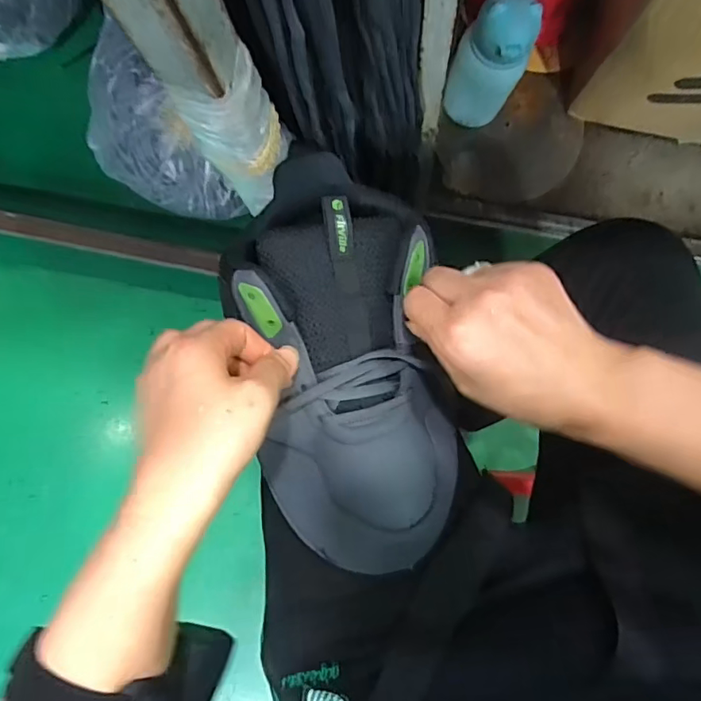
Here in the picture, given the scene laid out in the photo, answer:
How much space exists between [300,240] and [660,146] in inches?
24.76

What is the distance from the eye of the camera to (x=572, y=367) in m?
0.260

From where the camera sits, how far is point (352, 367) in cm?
32.5

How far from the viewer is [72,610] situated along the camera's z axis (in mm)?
221

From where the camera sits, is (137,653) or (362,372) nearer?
(137,653)

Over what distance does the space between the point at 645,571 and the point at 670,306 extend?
0.219 meters

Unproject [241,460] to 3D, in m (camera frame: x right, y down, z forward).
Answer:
(-0.051, 0.052, 0.251)

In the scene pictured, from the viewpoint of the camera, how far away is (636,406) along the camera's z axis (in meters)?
0.255

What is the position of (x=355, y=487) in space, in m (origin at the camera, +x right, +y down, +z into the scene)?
(0.003, 0.085, 0.324)

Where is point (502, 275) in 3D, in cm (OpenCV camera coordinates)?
(7.8, -3.8, 26.9)

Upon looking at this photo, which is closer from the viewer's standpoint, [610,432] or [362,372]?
[610,432]

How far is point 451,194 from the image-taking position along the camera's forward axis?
0.718 meters

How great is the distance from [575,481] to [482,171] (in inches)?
19.16

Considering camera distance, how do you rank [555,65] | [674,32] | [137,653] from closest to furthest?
[137,653], [674,32], [555,65]

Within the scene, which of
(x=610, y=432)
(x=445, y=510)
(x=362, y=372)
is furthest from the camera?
(x=445, y=510)

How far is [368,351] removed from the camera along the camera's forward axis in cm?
33.2

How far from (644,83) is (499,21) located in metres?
0.183

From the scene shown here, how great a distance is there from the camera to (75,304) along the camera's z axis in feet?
2.862

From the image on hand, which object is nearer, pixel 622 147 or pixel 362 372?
pixel 362 372

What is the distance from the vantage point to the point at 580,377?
25.9cm

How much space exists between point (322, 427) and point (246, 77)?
0.628ft

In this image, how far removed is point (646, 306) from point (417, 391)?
0.734 feet

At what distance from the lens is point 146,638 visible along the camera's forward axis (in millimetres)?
226
